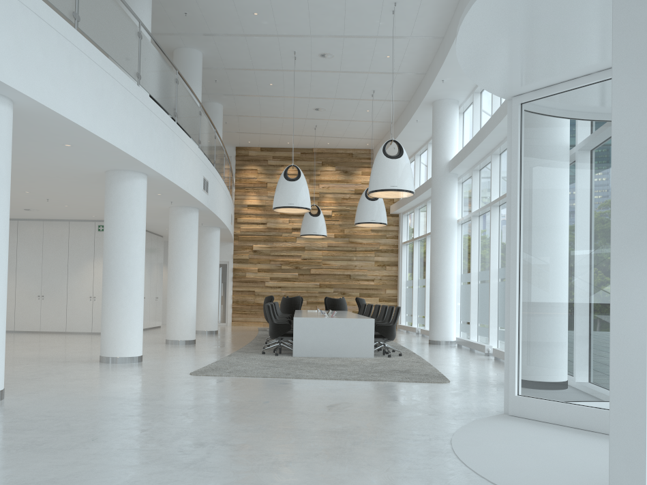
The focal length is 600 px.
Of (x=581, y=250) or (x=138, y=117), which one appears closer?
(x=581, y=250)

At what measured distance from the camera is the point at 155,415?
215 inches

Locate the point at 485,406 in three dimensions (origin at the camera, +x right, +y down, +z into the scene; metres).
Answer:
(1.71, 1.73, 6.30)

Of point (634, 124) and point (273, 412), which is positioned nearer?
point (634, 124)

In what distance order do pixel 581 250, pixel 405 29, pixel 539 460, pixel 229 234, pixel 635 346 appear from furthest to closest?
pixel 229 234
pixel 405 29
pixel 581 250
pixel 539 460
pixel 635 346

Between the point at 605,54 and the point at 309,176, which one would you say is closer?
the point at 605,54

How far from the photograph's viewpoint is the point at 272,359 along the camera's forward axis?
34.4ft

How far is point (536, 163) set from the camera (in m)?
5.84

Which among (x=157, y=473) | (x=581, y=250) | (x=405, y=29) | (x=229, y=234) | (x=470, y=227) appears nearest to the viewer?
(x=157, y=473)

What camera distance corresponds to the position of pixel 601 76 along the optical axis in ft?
17.6

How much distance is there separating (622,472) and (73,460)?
3.27 metres

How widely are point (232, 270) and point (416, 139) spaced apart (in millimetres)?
8241

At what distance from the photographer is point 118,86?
8.35 meters

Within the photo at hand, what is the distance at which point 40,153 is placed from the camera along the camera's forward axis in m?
8.72

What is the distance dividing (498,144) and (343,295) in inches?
437

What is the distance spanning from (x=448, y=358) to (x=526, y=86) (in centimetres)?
675

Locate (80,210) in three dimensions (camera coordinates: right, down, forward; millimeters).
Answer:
(-5868, -761, 14629)

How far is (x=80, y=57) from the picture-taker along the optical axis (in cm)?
728

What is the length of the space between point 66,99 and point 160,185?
4.17m

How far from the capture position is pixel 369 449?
14.3 ft

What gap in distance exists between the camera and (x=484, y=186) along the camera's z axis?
554 inches

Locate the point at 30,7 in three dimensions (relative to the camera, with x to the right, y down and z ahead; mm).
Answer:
(-2982, -2389, 6285)

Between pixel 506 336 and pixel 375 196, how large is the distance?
6148mm
